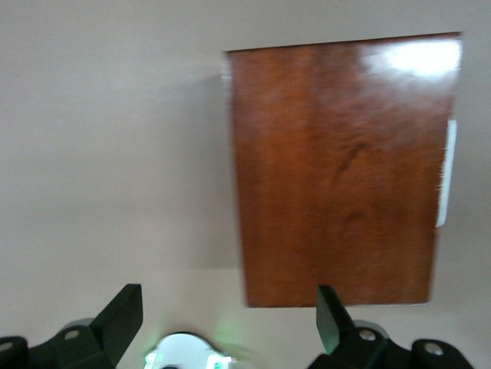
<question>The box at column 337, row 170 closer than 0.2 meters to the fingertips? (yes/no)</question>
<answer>no</answer>
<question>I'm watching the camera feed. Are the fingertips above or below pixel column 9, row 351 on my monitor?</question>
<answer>above</answer>
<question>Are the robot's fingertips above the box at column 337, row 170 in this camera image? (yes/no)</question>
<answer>no</answer>
